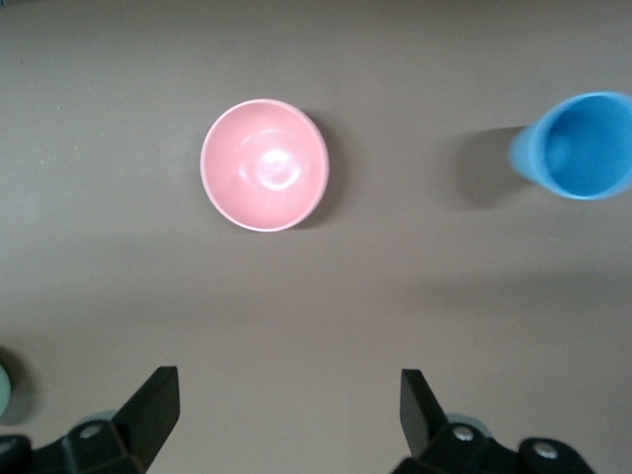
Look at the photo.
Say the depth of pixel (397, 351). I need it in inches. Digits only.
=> 18.4
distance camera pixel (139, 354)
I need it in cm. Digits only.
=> 52.9
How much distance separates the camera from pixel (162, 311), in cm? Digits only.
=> 51.0
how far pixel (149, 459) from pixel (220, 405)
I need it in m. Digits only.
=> 0.435
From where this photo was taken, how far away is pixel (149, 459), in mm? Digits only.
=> 125
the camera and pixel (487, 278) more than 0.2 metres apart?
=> yes
